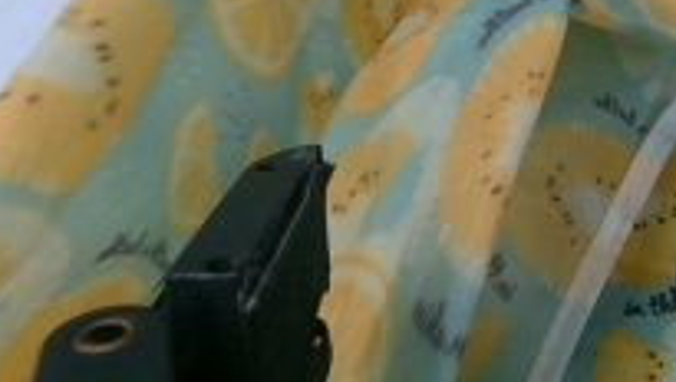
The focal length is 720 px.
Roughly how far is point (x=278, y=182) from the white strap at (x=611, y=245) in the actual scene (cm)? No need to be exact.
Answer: approximately 11 cm
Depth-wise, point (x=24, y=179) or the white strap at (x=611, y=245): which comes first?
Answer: point (x=24, y=179)
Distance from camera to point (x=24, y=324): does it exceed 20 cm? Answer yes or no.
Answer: no
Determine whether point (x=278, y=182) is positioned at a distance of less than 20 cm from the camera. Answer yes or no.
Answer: yes
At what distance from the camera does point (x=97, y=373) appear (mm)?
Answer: approximately 67 mm
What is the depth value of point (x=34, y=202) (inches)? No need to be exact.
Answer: approximately 6 in
